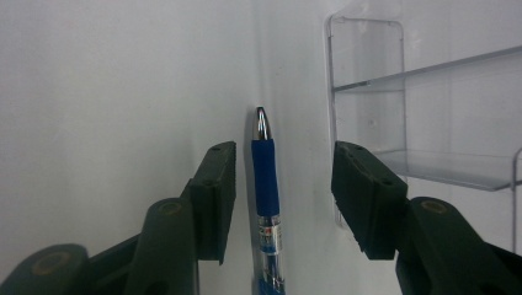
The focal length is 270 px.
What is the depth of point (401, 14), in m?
0.173
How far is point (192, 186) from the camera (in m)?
0.071
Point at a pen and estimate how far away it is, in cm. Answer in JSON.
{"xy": [264, 150], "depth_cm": 13.4}
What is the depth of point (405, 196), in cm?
7.1
